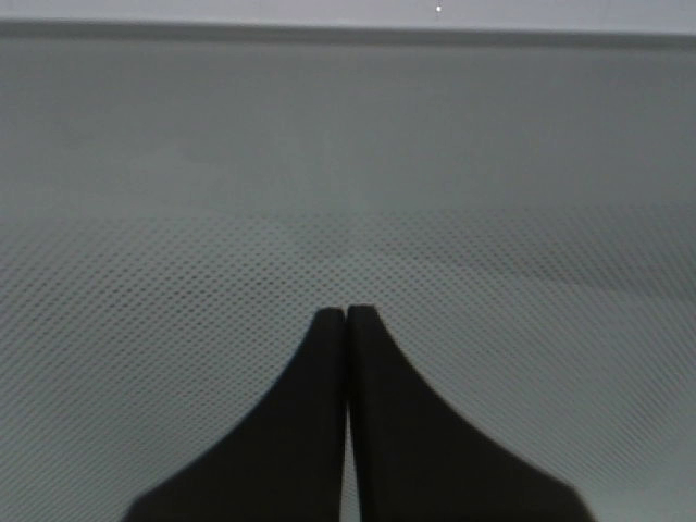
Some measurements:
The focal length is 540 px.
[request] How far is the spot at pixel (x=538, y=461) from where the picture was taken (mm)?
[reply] 311 millimetres
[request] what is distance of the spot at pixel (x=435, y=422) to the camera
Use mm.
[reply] 74 millimetres
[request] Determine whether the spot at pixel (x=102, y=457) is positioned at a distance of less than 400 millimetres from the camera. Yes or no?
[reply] Yes
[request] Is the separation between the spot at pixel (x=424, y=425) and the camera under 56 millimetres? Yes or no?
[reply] No
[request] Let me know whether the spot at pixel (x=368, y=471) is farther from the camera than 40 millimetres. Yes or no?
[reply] Yes
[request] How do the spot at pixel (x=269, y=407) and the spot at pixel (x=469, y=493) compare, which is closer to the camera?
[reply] The spot at pixel (x=469, y=493)
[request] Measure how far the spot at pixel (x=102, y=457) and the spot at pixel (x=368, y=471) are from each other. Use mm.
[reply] 225 millimetres
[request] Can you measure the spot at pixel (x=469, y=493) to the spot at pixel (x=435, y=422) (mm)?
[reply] 18 millimetres
